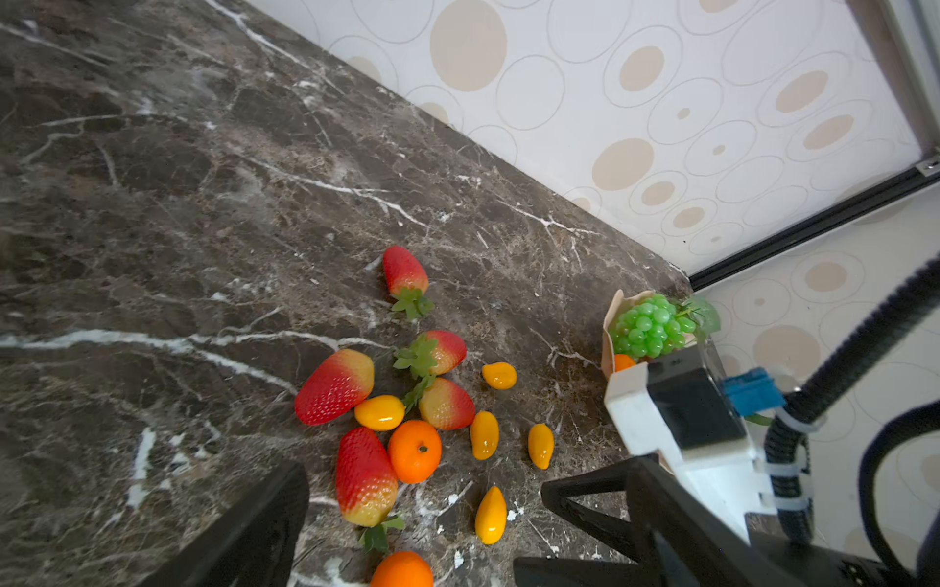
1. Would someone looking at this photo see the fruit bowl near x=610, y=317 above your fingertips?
yes
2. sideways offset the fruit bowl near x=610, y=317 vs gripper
199 mm to the right
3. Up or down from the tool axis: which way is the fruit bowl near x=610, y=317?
down
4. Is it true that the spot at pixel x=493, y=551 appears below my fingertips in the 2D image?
yes
